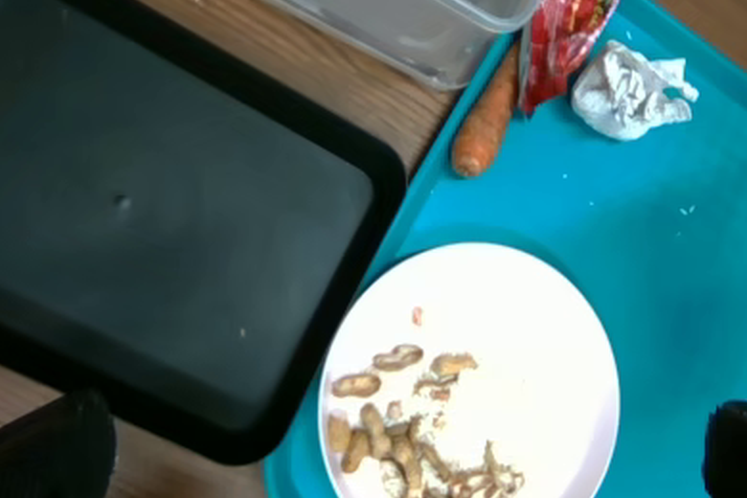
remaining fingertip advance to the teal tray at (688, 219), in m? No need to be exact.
Approx. 0.32m.

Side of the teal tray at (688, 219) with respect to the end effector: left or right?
Easy: right.

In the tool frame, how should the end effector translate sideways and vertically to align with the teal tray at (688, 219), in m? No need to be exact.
It's 0.20m to the right and 0.13m down.

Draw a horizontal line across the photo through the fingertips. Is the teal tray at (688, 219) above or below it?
In the photo, the teal tray at (688, 219) is above the fingertips.

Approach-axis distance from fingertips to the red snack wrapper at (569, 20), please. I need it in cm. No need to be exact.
35cm along the approach axis.

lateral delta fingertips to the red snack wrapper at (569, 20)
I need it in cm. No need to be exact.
Best guess: 10cm to the right.

